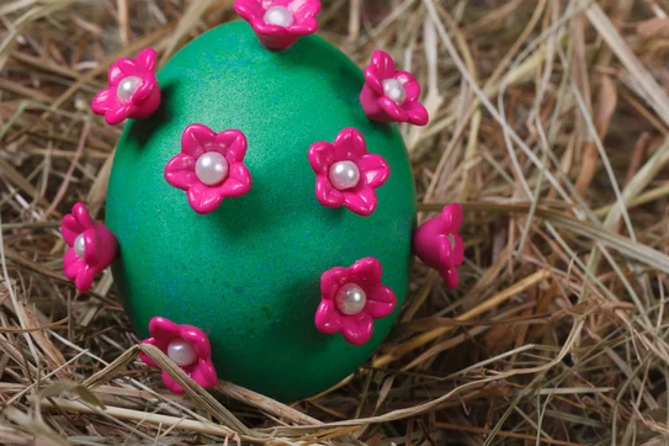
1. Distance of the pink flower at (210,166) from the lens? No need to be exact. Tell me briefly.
194 mm from the camera.
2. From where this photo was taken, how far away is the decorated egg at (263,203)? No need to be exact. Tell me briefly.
Its depth is about 199 mm.
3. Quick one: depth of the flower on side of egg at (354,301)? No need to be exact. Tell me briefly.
The depth is 201 mm.
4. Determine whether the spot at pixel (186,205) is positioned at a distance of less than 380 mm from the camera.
Yes
